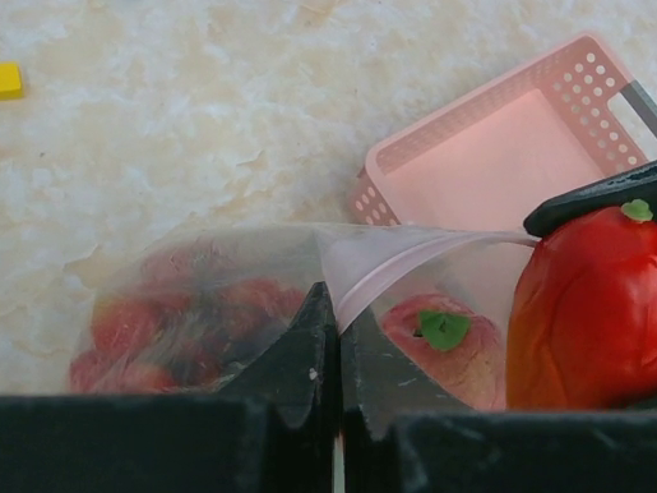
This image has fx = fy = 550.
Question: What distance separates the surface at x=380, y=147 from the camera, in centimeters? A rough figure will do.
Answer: 40 centimeters

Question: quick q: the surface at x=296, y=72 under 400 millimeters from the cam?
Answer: nope

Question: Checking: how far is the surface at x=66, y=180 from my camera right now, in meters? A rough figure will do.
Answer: 0.41 meters

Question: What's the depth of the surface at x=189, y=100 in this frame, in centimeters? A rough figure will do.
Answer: 46 centimeters

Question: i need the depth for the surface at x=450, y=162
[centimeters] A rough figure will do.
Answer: 51 centimeters

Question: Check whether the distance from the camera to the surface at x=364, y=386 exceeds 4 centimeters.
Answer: yep

